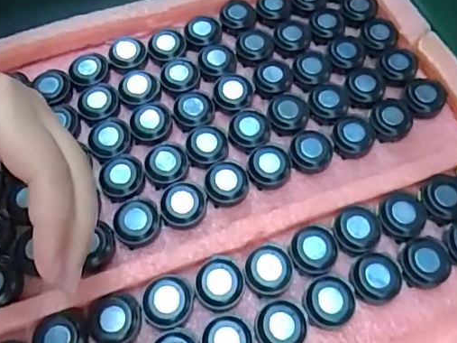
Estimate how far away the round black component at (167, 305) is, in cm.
29.5
